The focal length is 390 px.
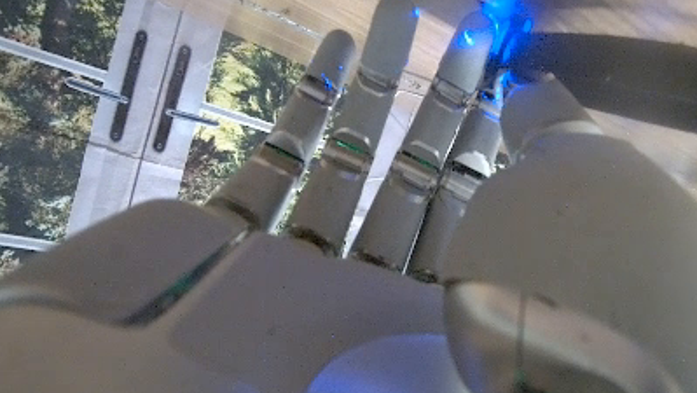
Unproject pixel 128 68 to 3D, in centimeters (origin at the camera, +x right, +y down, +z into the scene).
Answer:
(-25.0, -14.1, 51.3)

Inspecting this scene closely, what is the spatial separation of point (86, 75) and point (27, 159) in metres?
0.104

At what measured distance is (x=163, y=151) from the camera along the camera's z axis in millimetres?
535

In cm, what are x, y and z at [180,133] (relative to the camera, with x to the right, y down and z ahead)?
(-20.1, -7.4, 53.5)

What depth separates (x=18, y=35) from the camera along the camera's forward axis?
1.604 ft

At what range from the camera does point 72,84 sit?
1.657 feet

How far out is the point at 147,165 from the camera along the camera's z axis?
53.3cm

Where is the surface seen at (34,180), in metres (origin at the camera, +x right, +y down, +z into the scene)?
(-0.338, -0.019, 0.514)

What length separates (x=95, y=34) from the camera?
0.501 metres

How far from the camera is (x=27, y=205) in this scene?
1.695 feet

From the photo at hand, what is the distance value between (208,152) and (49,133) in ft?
0.513

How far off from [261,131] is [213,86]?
0.075 m

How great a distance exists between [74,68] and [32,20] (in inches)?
2.21

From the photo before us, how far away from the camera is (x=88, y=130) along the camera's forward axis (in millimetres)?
515

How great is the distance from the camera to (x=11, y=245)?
20.47 inches

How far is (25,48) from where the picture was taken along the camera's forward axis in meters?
0.492

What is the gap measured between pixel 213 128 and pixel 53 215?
18.9 centimetres
